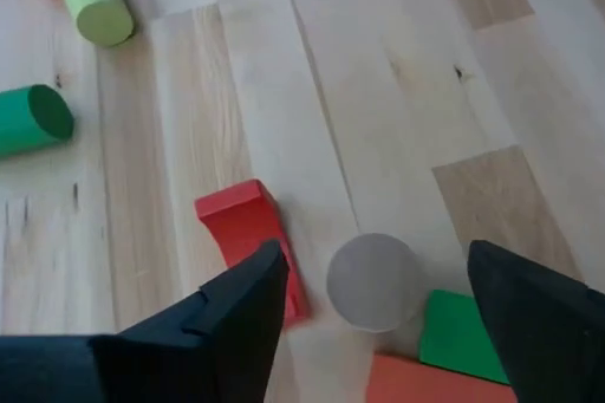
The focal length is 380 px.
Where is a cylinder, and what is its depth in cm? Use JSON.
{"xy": [17, 119], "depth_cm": 18.6}
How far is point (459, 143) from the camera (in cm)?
19.3
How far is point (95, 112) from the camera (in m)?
0.215
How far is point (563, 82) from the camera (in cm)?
20.1
